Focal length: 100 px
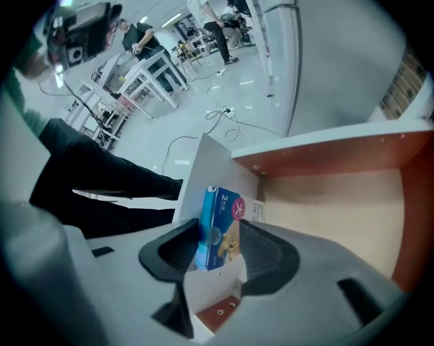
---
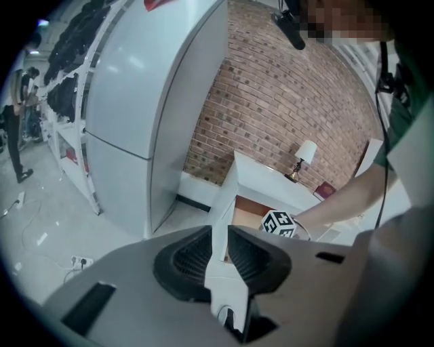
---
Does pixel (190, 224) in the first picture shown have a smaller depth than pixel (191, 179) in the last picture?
yes

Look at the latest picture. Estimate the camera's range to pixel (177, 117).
~43.4 cm

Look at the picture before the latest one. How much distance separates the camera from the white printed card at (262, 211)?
~17.1 cm

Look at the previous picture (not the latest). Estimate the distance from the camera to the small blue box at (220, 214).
~10.0 cm

